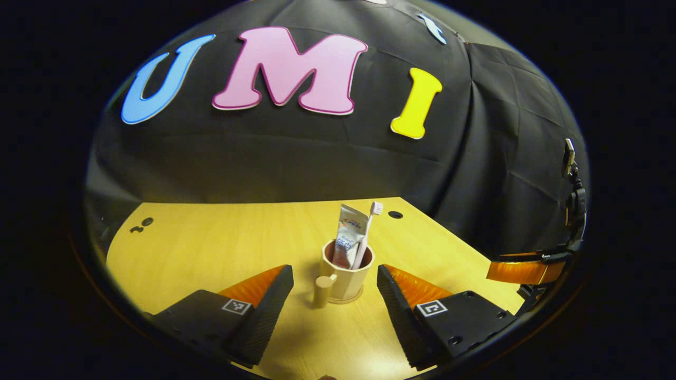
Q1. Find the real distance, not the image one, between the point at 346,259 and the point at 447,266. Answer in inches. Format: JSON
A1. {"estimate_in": 12.1}

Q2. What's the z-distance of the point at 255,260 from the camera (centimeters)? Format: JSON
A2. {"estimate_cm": 30.3}

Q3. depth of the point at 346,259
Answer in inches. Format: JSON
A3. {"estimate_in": 8.8}

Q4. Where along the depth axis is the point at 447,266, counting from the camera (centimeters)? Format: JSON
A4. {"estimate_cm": 33.1}

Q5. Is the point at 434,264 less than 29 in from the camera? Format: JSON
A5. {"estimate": true}

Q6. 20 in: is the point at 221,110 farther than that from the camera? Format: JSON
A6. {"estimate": false}

